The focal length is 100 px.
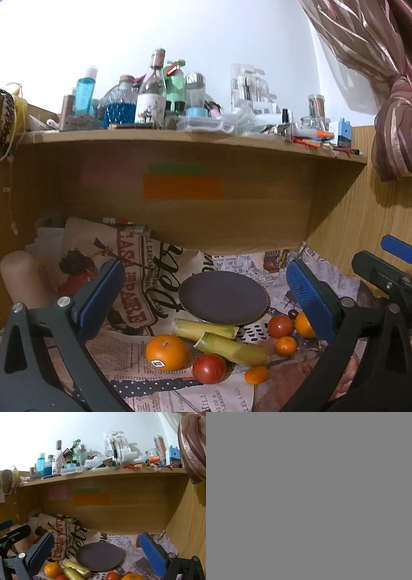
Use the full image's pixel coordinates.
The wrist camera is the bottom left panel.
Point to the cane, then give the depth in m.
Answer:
[77, 577], 0.217 m

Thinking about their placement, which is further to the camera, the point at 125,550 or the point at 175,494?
the point at 125,550

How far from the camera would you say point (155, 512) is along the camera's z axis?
47.9 centimetres

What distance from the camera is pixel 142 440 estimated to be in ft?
1.54

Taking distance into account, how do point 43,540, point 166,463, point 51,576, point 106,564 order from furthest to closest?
point 166,463
point 106,564
point 51,576
point 43,540

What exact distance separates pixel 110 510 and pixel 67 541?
278 mm

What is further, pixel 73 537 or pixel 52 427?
pixel 52 427

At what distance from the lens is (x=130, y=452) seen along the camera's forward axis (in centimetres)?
35.0

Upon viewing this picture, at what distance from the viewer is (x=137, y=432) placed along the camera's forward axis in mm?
470

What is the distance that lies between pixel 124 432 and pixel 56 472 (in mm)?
424

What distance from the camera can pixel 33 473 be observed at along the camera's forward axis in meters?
0.40

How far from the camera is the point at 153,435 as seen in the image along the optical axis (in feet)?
1.49

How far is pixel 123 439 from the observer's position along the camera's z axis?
0.44 m

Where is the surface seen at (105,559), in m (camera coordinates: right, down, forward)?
(0.015, 0.255, 0.357)

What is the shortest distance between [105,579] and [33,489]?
0.64 metres

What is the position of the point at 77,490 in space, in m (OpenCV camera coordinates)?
(-0.143, -0.034, 0.554)

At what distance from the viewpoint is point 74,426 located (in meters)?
0.53

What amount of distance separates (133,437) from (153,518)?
0.45 meters
